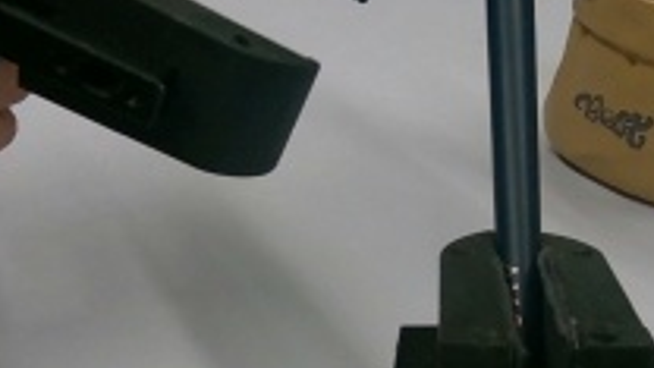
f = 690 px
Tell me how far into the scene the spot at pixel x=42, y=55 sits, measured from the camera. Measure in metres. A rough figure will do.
0.11 m.
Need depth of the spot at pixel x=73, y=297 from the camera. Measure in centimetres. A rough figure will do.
25 cm or so.
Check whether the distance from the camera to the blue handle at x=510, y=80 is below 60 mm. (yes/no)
no
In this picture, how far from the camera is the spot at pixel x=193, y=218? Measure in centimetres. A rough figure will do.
It's 27 cm away.
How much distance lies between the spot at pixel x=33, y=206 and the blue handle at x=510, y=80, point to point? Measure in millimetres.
Best guess: 241 mm.
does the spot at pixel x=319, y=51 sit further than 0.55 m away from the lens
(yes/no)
no
